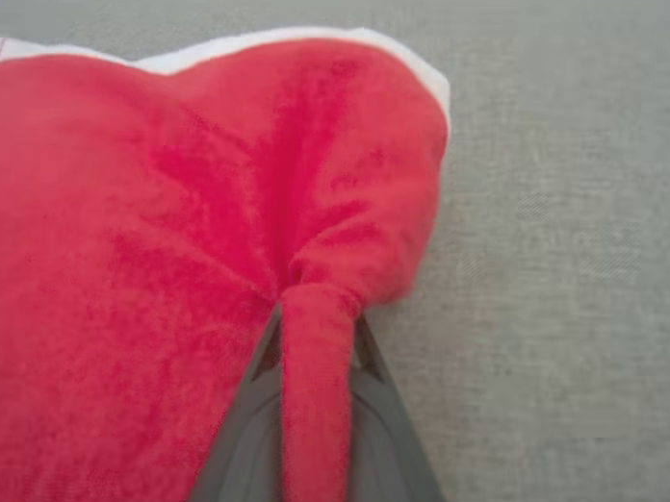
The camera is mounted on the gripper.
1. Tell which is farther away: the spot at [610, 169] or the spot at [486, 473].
The spot at [610, 169]
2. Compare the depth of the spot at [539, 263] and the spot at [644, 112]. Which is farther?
The spot at [644, 112]
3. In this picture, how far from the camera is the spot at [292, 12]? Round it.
Around 0.22 metres
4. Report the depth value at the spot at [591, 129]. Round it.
Around 0.15 metres
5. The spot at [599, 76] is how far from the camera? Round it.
Around 0.17 metres
